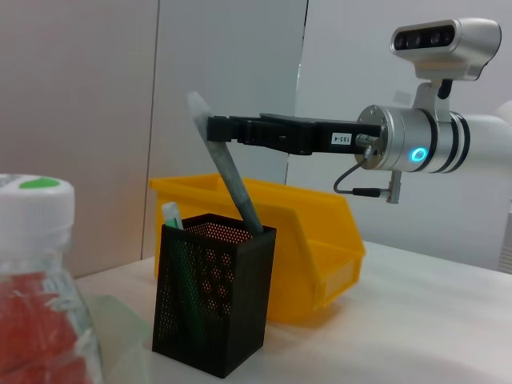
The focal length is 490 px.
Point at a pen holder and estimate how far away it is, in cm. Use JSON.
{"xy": [216, 267], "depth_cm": 37.6}
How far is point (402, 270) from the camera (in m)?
0.731
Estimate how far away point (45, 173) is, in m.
0.496
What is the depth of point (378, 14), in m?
0.878
